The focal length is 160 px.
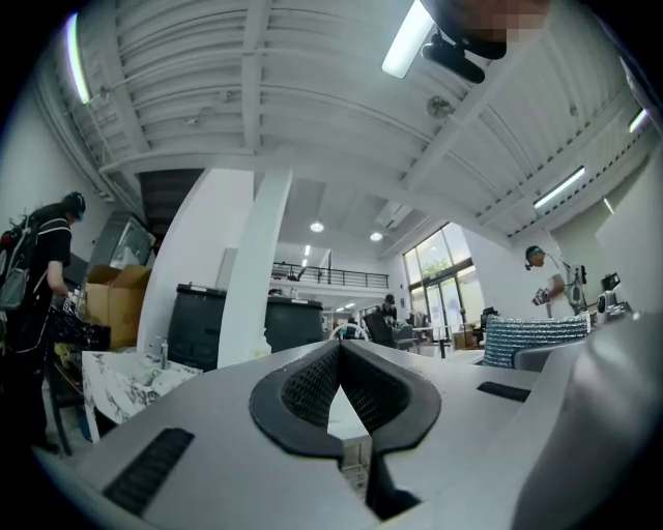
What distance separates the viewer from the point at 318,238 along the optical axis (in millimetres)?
7021

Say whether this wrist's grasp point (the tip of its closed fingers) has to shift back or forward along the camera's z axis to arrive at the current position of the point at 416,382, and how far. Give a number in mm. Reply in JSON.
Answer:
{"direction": "back", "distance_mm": 55}

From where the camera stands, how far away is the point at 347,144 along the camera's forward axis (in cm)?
148.2

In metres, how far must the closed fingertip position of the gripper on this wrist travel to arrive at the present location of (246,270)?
0.957

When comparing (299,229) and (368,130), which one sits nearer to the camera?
(368,130)

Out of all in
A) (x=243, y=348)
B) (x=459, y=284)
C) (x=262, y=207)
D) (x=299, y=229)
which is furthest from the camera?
(x=299, y=229)

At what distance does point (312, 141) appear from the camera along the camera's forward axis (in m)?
1.448

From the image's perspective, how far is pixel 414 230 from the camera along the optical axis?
18.487ft

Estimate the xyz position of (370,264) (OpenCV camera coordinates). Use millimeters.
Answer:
(1722, -11, 7587)

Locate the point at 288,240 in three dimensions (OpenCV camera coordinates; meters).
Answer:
(-2.040, -1.053, 6.637)

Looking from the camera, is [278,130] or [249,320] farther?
[278,130]

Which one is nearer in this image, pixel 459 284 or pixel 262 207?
pixel 262 207

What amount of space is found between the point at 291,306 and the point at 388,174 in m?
1.967

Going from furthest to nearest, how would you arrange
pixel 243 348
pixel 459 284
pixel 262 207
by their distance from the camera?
pixel 459 284
pixel 262 207
pixel 243 348

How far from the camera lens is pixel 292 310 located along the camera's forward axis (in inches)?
47.10

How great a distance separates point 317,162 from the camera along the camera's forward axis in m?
1.558

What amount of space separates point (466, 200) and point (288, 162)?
2725 mm

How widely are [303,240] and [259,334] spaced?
623.4 centimetres

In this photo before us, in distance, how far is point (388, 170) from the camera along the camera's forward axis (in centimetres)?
180.9

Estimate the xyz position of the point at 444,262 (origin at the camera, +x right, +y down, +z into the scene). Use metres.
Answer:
(4.015, -0.085, 5.072)

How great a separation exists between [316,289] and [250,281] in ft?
17.913

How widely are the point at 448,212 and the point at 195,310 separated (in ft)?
10.519

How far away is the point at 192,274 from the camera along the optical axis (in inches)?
51.29

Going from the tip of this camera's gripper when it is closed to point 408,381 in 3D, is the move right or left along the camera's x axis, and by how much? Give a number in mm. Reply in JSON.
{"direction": "right", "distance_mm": 24}

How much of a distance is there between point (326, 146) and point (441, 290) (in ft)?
19.019

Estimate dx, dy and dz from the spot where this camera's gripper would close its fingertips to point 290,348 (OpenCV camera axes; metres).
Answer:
(-0.344, 0.578, 0.965)

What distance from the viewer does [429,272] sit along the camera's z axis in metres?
5.704
